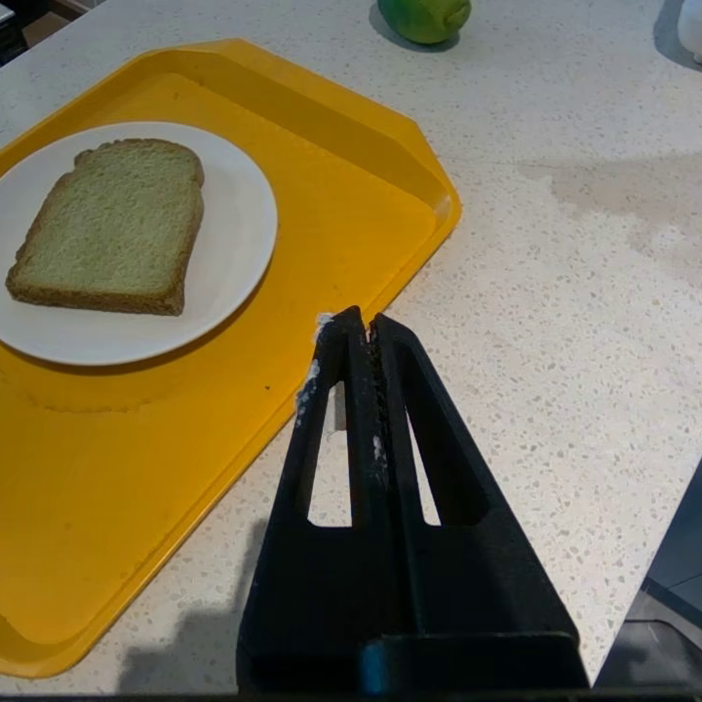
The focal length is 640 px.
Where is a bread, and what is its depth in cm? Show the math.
Position in the image: (109, 240)
Edge pixels: (36, 216), (197, 231)
Size in pixels = √((197 - 36)² + (231 - 216)²) = 162 px
True size ≈ 10.2 cm
Distance from the camera = focal length · true size / size in pixels = 640 · 10.2 / 162 = 40.3 cm
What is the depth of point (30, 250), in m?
0.39
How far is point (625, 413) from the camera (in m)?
0.36
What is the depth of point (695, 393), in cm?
36.7
